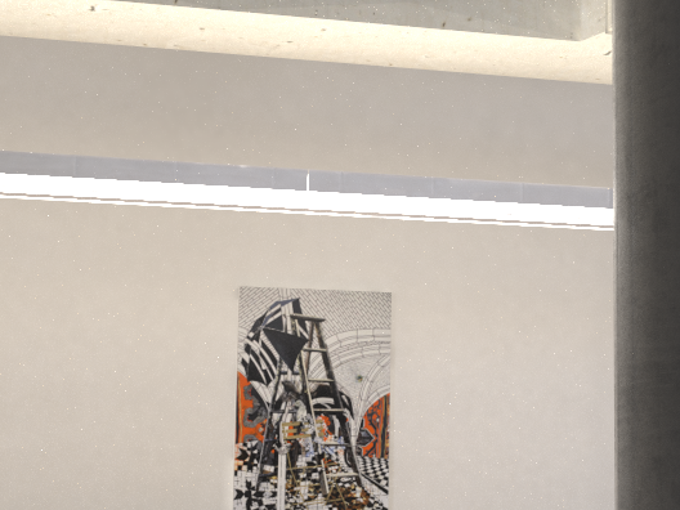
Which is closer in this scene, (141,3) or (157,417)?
(141,3)

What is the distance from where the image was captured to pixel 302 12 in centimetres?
409

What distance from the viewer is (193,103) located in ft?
18.1

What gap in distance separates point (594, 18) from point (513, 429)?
218 cm

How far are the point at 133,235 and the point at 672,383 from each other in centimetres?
447

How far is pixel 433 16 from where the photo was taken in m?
4.16

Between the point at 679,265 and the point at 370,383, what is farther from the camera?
the point at 370,383

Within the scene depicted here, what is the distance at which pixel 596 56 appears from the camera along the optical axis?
14.4 ft

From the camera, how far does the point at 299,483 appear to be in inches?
208

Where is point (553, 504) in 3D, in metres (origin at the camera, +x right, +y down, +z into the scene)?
(1.05, 1.22, 5.51)

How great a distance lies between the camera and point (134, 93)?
5.49 meters

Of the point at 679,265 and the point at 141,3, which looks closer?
the point at 679,265

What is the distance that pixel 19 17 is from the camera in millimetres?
4155

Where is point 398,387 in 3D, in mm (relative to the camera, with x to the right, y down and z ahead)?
(283, 637, 5476)

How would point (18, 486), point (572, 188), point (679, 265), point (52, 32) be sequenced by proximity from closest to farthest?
1. point (679, 265)
2. point (572, 188)
3. point (52, 32)
4. point (18, 486)

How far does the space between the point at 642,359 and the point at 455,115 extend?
464 centimetres

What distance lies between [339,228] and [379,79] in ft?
2.56

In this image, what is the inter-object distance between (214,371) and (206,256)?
21.4 inches

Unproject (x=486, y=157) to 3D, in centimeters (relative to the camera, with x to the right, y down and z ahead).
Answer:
(73, -48, 573)

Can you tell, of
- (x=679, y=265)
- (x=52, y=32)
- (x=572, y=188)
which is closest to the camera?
(x=679, y=265)

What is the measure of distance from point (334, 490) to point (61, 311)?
1505 millimetres

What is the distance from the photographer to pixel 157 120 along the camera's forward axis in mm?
5491

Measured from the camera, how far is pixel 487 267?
5640mm
